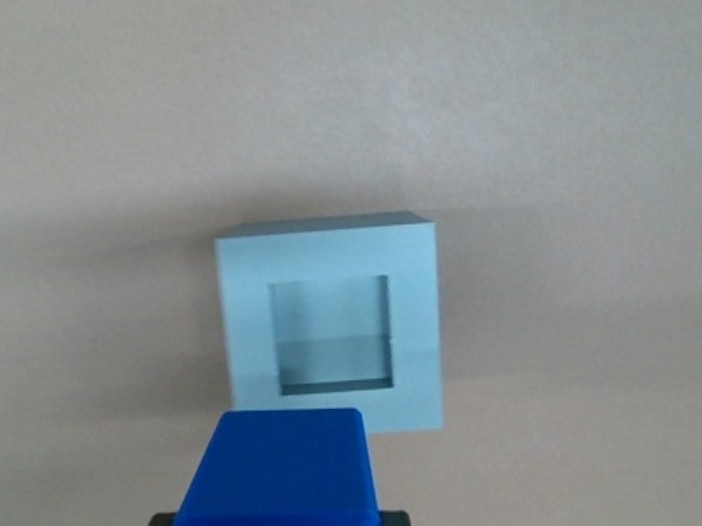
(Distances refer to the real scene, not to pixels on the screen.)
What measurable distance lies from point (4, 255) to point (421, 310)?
0.749 ft

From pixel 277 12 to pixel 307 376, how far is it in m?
0.18

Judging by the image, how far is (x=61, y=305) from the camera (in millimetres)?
346

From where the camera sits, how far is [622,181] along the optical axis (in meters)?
0.35

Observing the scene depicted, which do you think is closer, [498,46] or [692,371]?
[498,46]

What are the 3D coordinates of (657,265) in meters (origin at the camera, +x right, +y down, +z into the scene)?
(0.167, 0.002, 0.359)

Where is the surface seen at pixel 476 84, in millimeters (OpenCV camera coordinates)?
(65, -92, 343)

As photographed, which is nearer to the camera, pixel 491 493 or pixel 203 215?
pixel 203 215

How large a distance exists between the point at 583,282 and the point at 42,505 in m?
0.33

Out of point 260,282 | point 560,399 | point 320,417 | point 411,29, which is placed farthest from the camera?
point 560,399

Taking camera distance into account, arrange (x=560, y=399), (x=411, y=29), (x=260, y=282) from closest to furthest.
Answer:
(x=260, y=282) < (x=411, y=29) < (x=560, y=399)

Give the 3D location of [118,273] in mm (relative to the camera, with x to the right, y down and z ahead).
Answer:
(-126, 6, 346)

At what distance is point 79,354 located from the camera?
0.35 meters

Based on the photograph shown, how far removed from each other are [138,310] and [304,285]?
0.12 m

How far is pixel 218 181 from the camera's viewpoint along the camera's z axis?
34.2cm

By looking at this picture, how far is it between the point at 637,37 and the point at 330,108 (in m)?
0.16

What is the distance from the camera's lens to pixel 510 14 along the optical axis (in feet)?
1.11

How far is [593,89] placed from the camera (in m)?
0.35

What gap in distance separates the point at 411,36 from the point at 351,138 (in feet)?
0.20

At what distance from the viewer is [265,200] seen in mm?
345

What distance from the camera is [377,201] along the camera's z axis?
34.8 cm

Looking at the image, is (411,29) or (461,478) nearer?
(411,29)

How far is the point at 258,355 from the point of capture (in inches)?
10.70
